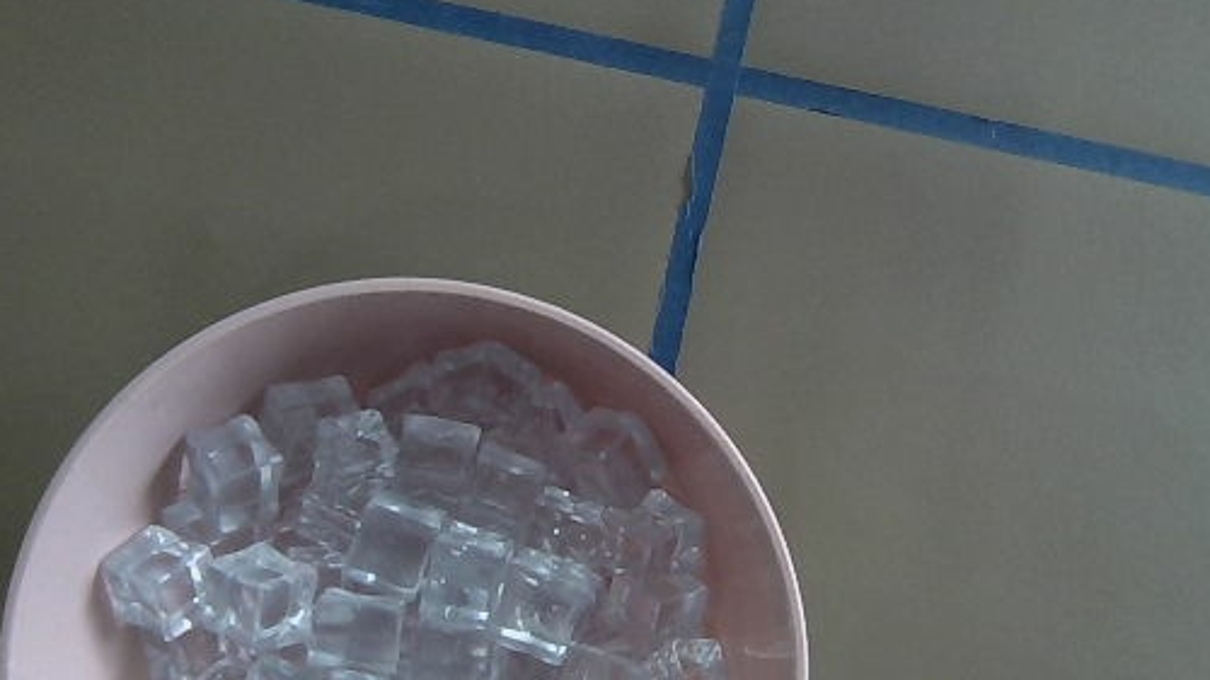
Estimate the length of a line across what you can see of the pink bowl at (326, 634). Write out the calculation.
True span ≈ 20.2 cm
Endpoints: (3, 634), (804, 634)
Span in pixels = 804 - 3 = 801 px
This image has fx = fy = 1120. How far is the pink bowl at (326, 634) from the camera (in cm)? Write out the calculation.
Depth = focal length × true span / span in pixels = 1120 × 20.2 / 801 = 28.2 cm
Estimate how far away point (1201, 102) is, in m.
0.388
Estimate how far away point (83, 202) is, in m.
0.376
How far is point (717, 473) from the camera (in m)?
0.304
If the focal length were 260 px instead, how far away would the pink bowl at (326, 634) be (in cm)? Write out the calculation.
Depth = focal length × true span / span in pixels = 260 × 20.2 / 801 = 6.6 cm
